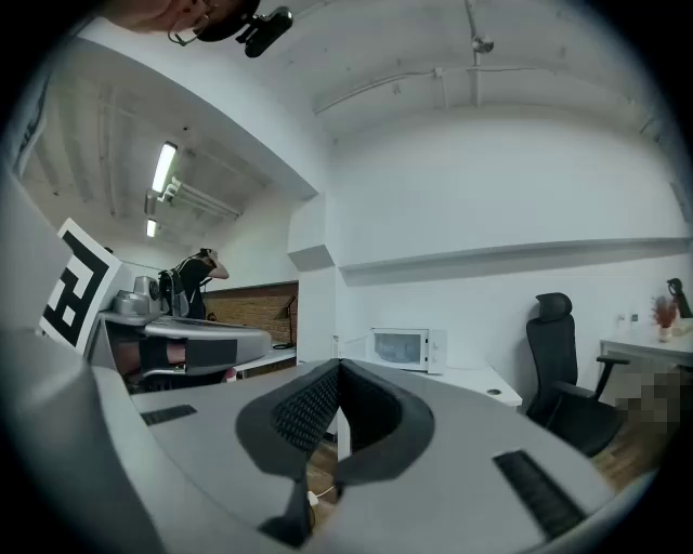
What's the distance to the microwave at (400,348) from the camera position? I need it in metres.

roughly 0.91 m

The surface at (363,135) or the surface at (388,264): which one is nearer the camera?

the surface at (388,264)

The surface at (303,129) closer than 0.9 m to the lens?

no

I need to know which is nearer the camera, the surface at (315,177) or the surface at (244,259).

the surface at (315,177)

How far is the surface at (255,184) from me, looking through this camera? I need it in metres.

roughly 2.29 m

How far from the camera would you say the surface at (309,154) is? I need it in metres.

roughly 1.25 m

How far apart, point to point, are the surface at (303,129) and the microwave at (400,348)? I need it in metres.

roughly 1.98 m

